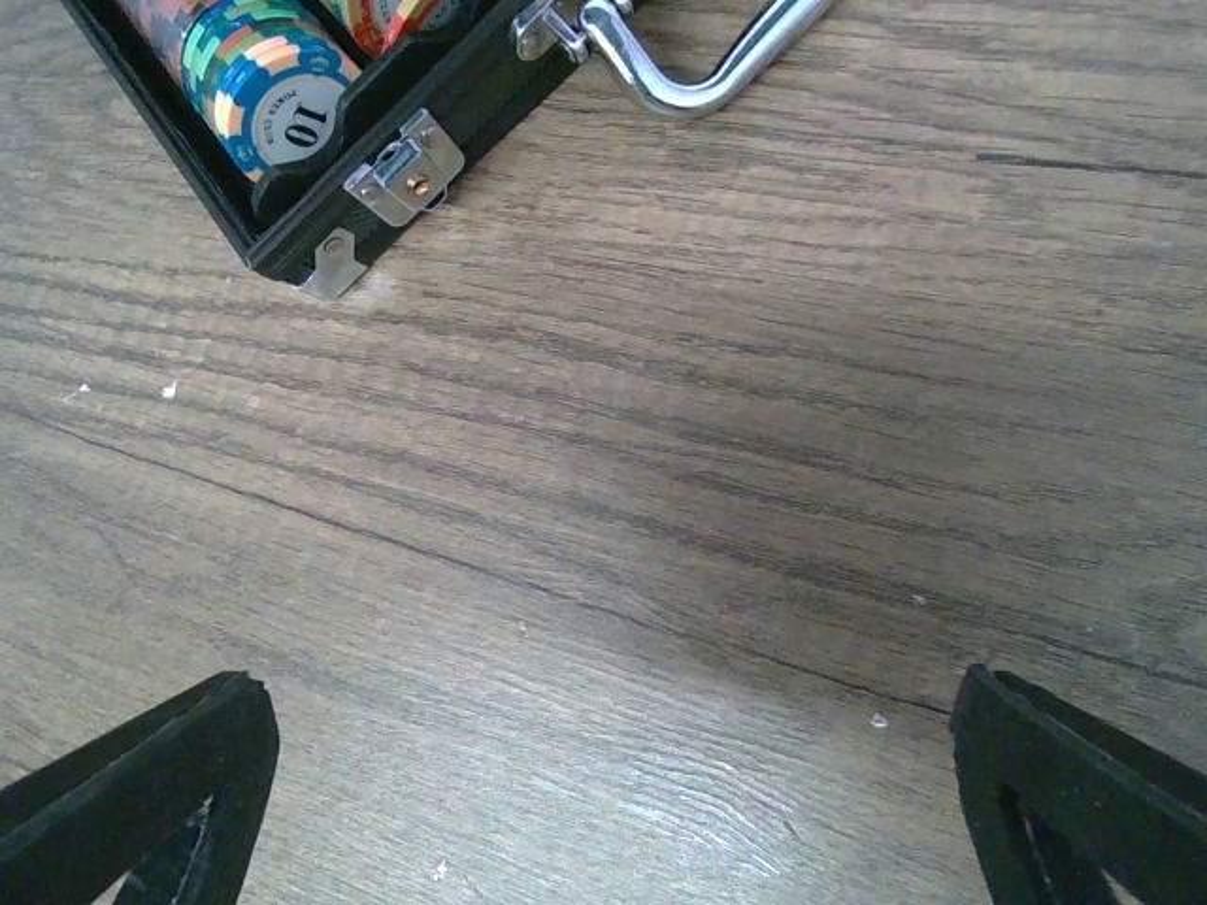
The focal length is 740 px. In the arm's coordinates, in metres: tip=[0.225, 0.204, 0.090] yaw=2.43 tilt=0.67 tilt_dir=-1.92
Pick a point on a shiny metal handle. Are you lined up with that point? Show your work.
Shiny metal handle: at (693, 98)
Where the gripper would land, going straight down: (702, 661)
Error right in the image ≈ 0.003 m
Error up in the image ≈ 0.133 m
Image right, in the arm's axes = (cos(yaw), sin(yaw)) = (cos(2.43), sin(2.43)) = (-0.757, 0.653)
Image up, in the arm's axes = (-sin(yaw), cos(yaw)) = (-0.653, -0.757)
Move = error right × image right + error up × image up = 0.003 × (-0.757, 0.653) + 0.133 × (-0.653, -0.757) = (-0.089, -0.099) m
Target = tip + move = (0.225, 0.204) + (-0.089, -0.099) = (0.136, 0.105) m
Distance to move = √((-0.089)² + (-0.099)²) = 0.133 m
Lined up (within 0.02 m)? 0.133 ≥ 0.02, so no
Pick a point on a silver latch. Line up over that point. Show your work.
Silver latch: at (404, 183)
Where the gripper would land, going straight down: (702, 661)
Error right in the image ≈ -0.066 m
Error up in the image ≈ 0.113 m
Image right, in the arm's axes = (cos(yaw), sin(yaw)) = (cos(2.43), sin(2.43)) = (-0.757, 0.653)
Image up, in the arm's axes = (-sin(yaw), cos(yaw)) = (-0.653, -0.757)
Move = error right × image right + error up × image up = -0.066 × (-0.757, 0.653) + 0.113 × (-0.653, -0.757) = (-0.024, -0.129) m
Target = tip + move = (0.225, 0.204) + (-0.024, -0.129) = (0.201, 0.075) m
Distance to move = √((-0.024)² + (-0.129)²) = 0.131 m
Already lined up (within 0.02 m)? 0.131 ≥ 0.02, so no
